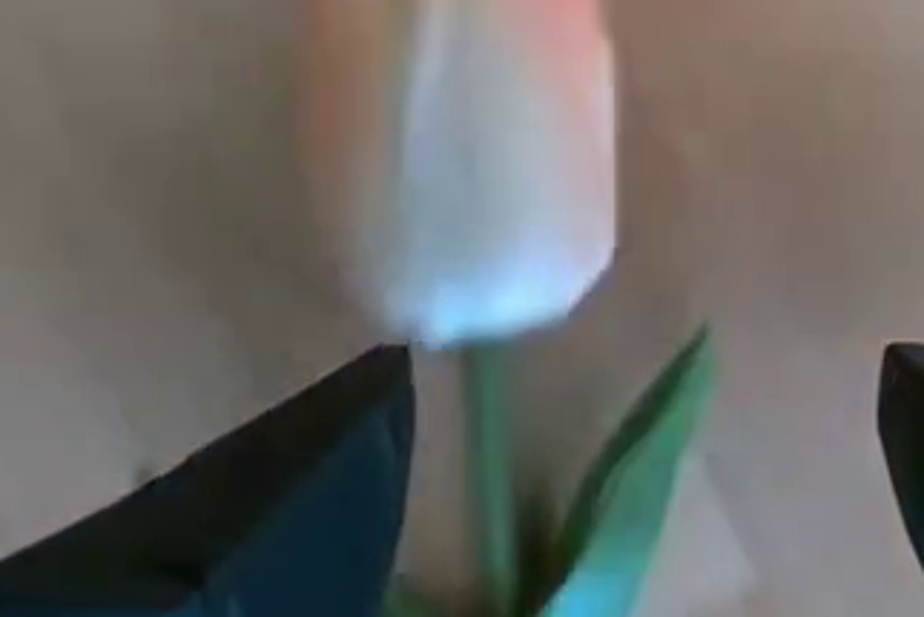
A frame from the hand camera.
Suppose someone exchanges the positions of the cream tulip at column 457, row 107 and the leaf at column 609, row 495; where would the cream tulip at column 457, row 107 sit relative to the leaf at column 609, row 495 in the photo, right or left?
right

Would nudging the cream tulip at column 457, row 107 leftward in the camera's view give it more room from the leaf at column 609, row 495?
yes

